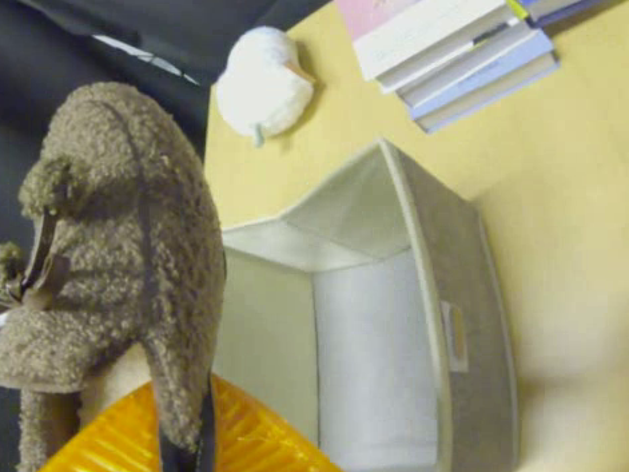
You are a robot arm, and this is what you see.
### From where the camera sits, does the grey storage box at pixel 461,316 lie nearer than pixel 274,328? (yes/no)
Yes.

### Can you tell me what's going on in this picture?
A fuzzy brown item with pom-poms is in front of the camera, near an open grey box on a yellowish table that also holds a white plush-looking object and a stack of books.

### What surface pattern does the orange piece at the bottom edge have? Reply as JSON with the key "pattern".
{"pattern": "ridged lines"}

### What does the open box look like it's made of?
It looks like it's made of stiff fabric.

